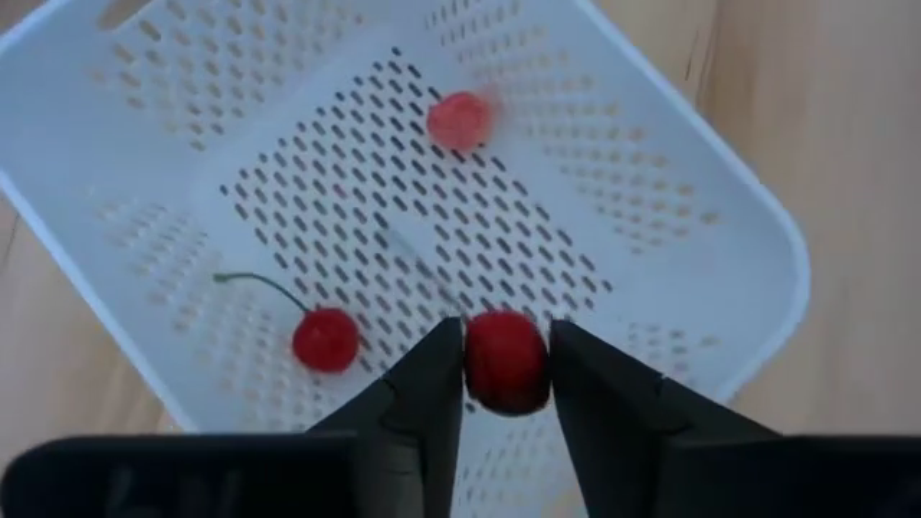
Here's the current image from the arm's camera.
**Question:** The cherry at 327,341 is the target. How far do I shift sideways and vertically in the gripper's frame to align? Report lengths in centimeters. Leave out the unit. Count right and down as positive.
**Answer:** (-6.3, 3.4)

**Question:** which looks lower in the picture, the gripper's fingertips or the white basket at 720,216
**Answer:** the gripper's fingertips

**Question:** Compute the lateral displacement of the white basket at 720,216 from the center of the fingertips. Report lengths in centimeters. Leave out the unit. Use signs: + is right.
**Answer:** 6.0

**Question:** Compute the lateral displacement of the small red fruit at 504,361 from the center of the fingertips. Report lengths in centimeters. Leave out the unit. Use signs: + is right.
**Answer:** -0.2

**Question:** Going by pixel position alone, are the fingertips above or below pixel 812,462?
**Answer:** above

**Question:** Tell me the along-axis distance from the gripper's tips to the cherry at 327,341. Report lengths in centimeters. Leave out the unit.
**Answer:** 6.2

